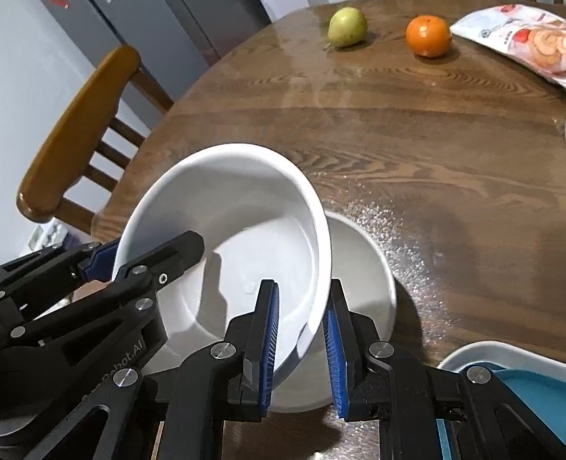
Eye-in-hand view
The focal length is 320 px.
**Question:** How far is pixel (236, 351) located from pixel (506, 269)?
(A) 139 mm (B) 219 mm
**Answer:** (B) 219 mm

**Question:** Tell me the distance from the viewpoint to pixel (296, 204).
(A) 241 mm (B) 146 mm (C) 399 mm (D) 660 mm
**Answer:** (B) 146 mm

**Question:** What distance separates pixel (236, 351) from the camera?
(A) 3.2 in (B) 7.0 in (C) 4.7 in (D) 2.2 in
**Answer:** (A) 3.2 in

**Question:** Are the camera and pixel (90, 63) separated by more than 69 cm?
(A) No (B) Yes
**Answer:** (B) Yes

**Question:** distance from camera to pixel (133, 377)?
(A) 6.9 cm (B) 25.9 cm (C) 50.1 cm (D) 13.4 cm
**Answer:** (A) 6.9 cm

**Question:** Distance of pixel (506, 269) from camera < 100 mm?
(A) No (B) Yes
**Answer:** (A) No

